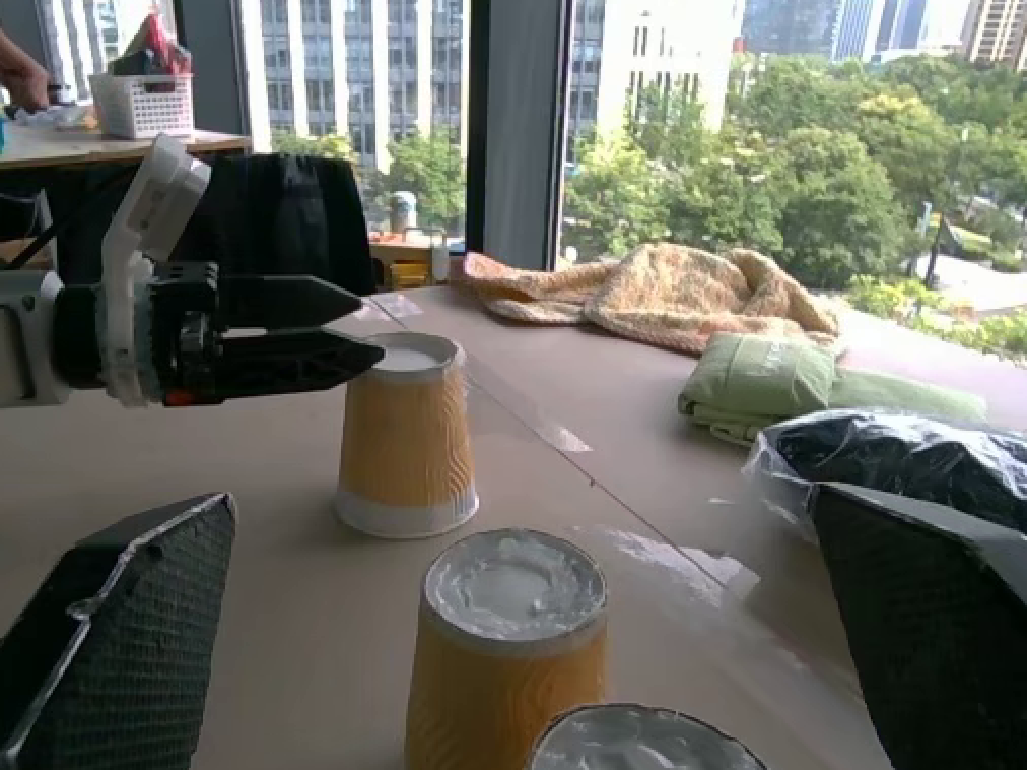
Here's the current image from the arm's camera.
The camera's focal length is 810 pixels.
breadth of the cup seen at [406, 486]: 6.0 centimetres
the cup seen at [406, 486] max extent: 10.1 centimetres
